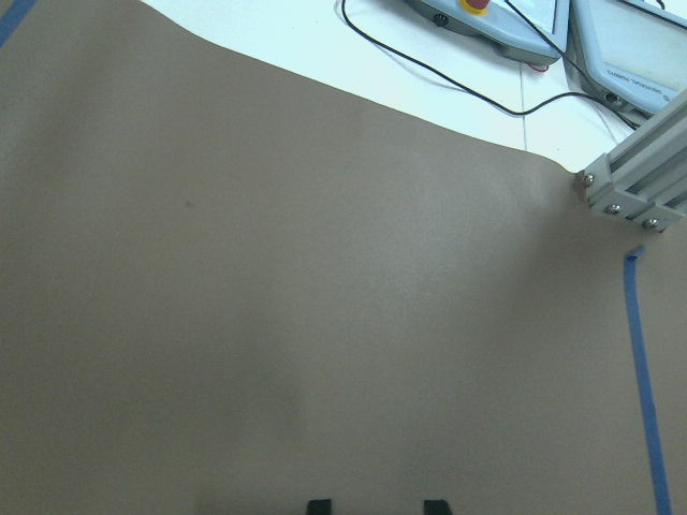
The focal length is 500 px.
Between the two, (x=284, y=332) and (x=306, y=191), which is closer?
(x=284, y=332)

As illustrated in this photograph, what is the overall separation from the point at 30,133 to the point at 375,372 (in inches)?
8.02

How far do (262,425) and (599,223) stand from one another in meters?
0.268

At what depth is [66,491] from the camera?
0.182 metres

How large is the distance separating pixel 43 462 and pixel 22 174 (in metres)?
0.130

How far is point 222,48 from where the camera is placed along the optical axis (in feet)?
1.012

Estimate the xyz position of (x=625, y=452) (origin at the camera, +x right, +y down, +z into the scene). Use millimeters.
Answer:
(152, 104, 269)

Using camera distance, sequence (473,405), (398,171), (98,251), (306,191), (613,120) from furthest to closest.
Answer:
(613,120) → (398,171) → (306,191) → (473,405) → (98,251)

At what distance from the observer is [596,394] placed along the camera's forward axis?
280mm

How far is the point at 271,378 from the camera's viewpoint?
0.226 m

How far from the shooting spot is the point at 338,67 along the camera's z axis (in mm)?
492

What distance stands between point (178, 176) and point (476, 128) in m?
0.355

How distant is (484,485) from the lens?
0.235m

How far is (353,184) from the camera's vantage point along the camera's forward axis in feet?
0.962

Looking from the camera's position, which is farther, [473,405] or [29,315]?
[473,405]

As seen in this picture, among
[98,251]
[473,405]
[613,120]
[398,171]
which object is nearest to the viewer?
[98,251]

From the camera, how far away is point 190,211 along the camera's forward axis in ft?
0.822

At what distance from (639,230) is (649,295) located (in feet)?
0.174

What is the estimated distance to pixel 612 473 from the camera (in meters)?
0.260

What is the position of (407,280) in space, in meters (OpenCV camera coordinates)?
(0.035, 0.011, 0.274)

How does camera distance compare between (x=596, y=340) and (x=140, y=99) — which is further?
(x=596, y=340)

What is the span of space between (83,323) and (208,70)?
16.7 centimetres

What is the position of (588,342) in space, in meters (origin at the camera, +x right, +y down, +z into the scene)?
(0.145, 0.049, 0.295)
